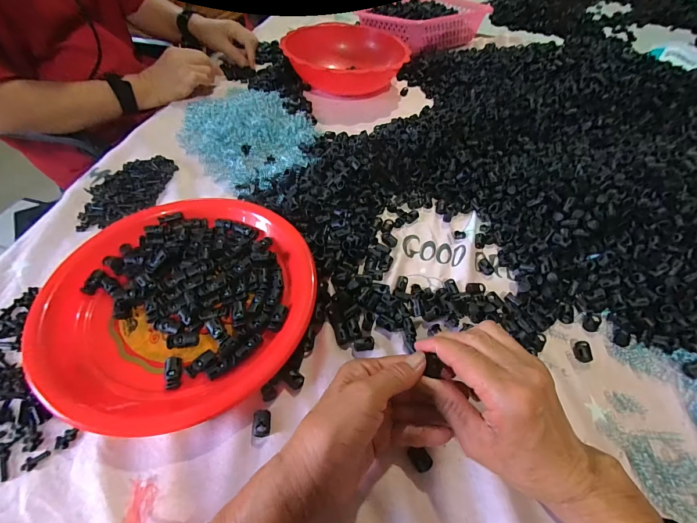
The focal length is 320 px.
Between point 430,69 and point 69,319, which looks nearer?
point 69,319

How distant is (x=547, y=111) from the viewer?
527 millimetres

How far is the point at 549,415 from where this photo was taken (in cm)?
21.5

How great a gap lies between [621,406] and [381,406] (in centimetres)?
25.1

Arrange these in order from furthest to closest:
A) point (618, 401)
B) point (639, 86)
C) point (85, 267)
point (639, 86), point (85, 267), point (618, 401)

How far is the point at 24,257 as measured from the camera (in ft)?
1.173

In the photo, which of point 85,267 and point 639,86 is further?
point 639,86

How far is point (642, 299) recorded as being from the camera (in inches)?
13.77

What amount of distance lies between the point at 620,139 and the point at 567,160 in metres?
0.081

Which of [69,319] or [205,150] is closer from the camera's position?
[69,319]

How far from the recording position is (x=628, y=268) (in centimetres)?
36.8

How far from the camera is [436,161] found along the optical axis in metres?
0.469

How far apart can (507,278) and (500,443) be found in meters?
0.220

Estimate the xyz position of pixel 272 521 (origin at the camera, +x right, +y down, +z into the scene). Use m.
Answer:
(-0.045, 0.154, 0.192)

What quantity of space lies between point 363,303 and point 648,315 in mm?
305

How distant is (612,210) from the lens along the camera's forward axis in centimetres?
38.1

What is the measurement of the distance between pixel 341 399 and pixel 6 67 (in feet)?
2.247

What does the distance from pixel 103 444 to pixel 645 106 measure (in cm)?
79.5

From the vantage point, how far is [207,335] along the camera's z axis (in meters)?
0.316

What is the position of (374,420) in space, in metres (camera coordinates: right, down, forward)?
(0.017, 0.105, 0.214)

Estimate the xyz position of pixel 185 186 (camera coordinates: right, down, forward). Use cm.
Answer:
(-22.4, -10.4, 44.7)

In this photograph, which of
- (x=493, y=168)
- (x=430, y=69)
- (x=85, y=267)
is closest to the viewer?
(x=85, y=267)

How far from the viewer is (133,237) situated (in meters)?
0.370
